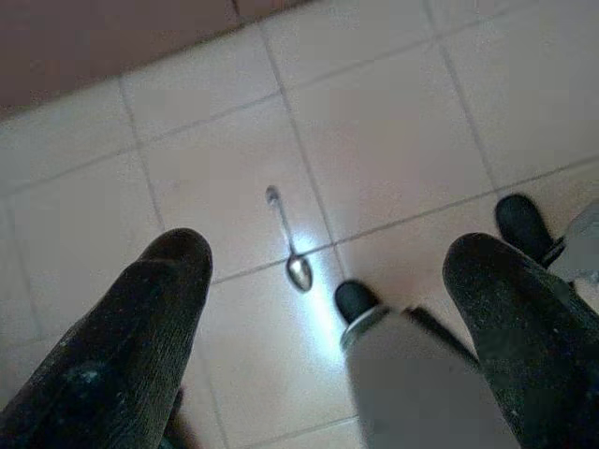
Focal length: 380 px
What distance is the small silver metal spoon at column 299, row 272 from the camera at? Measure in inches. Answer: 26.2 in
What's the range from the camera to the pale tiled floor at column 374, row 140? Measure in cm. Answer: 65.6 cm
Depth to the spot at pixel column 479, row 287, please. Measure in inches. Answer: 3.4 in
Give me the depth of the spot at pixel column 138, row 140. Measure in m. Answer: 0.698 m
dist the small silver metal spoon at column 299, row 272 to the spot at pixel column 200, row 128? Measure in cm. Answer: 31.8 cm
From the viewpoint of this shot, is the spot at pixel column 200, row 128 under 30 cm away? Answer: No
